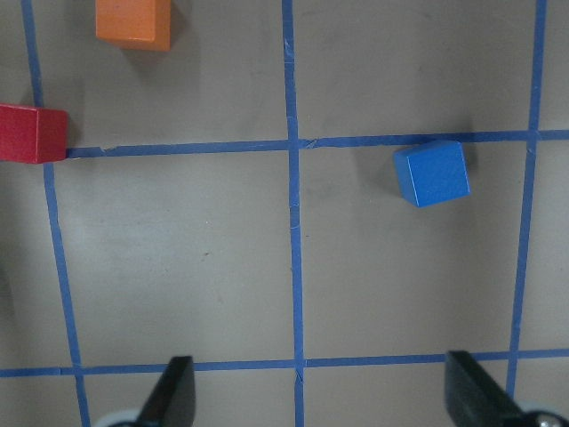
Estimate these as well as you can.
[request] Before approaching the blue block near (x=431, y=168), how far must I move horizontally and vertically to be lined up?
A) left 11.6 cm, up 7.4 cm
B) left 11.6 cm, down 7.4 cm
C) right 11.6 cm, down 7.4 cm
D) right 11.6 cm, up 7.4 cm
[reply] D
[request] How far does the TCP still need to travel forward to reach the level of the blue block near (x=431, y=168)?
A) 21.5 cm
B) 32.7 cm
C) 14.1 cm
D) 9.3 cm
[reply] A
[request] Align with the red block near (x=32, y=131): left or right?
A) left
B) right
[reply] A
[request] image from the wrist: is it up or down to get on the red block near (x=32, y=131)
A) up
B) down
[reply] A
[request] Would moving the gripper 11 cm in its pointing direction leave it still before the red block near (x=32, y=131)?
A) Yes
B) No
[reply] A
